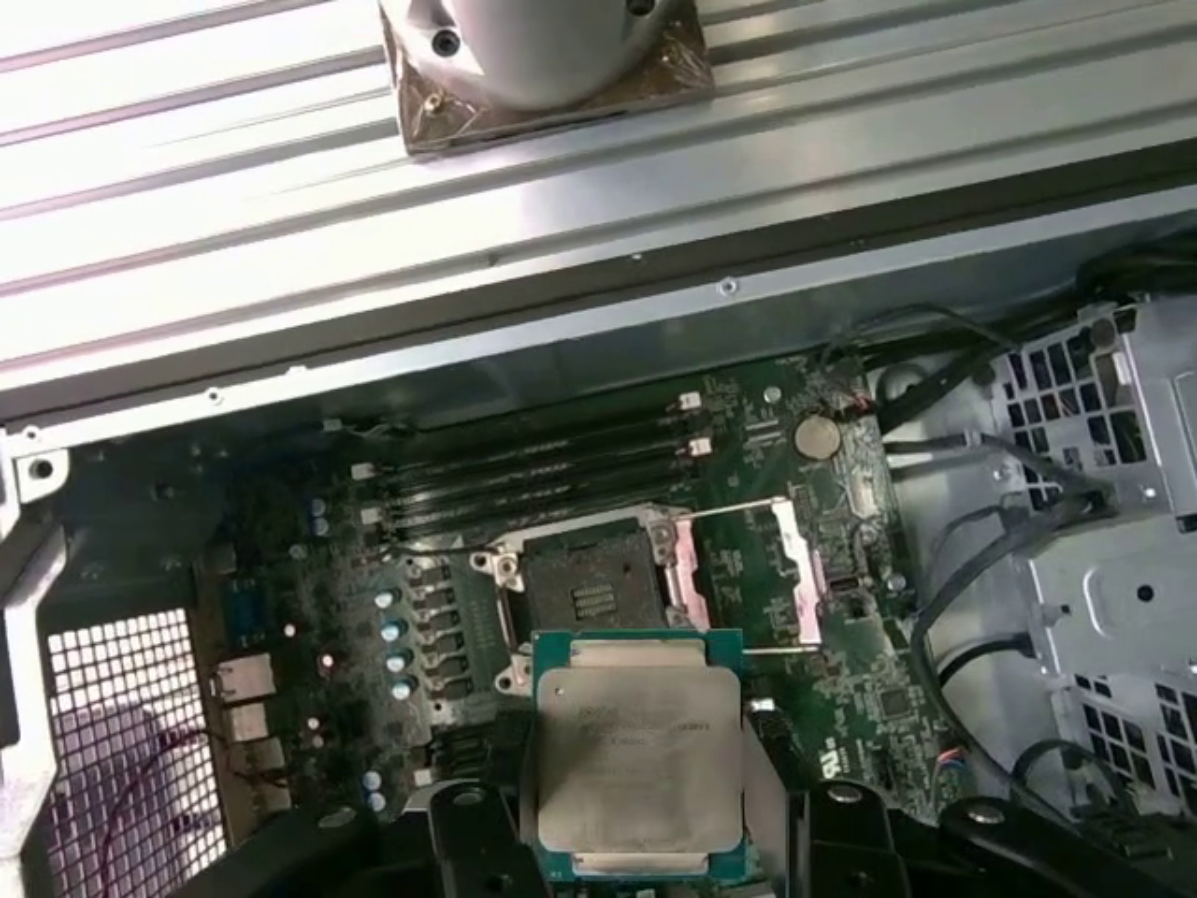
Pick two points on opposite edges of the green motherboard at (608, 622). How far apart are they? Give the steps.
Real size: about 28.4 cm
Endpoints: (272, 669), (913, 580)
Apparent size = sqrt((913 - 272)^2 + (669 - 580)^2) = 647 px
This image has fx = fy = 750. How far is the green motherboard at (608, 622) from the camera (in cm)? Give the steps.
Distance = focal length * real size / apparent size = 750 * 28.4 / 647 = 32.9 cm
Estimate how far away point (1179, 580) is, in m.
0.251
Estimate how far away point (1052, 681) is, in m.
0.341
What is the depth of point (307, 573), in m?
0.339
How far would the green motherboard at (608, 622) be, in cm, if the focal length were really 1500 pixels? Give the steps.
Distance = focal length * real size / apparent size = 1500 * 28.4 / 647 = 65.8 cm
